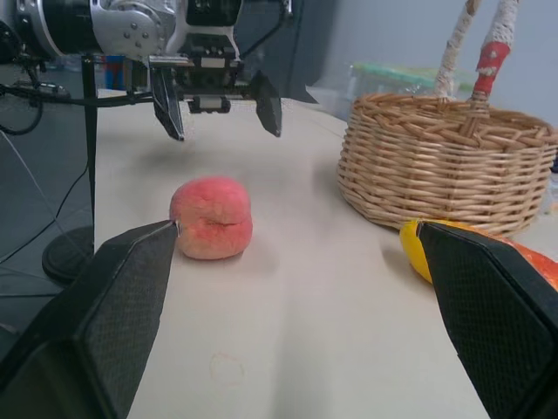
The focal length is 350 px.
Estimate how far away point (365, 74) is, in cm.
68.7
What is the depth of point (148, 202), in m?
0.309
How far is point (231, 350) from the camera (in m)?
0.187
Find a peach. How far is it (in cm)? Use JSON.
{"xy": [212, 218], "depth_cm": 23.4}
